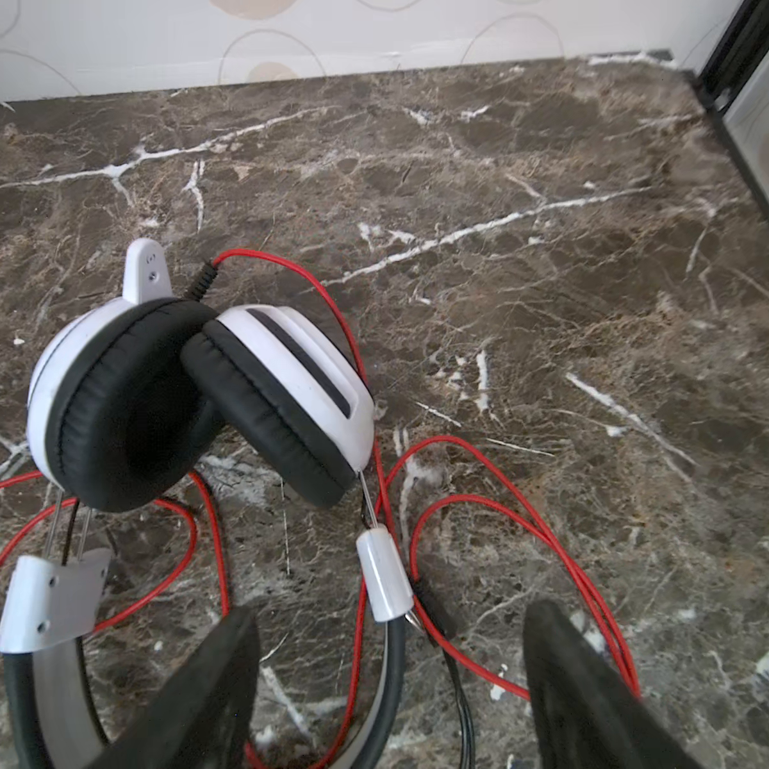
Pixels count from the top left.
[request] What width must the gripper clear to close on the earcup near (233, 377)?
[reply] 2.3cm
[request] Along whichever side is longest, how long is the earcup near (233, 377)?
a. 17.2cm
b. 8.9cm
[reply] b. 8.9cm
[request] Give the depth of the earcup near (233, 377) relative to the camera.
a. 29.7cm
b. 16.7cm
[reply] b. 16.7cm
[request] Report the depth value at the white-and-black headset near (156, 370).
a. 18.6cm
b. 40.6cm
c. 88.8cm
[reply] a. 18.6cm
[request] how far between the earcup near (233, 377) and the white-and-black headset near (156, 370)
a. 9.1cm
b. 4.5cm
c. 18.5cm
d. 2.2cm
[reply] b. 4.5cm
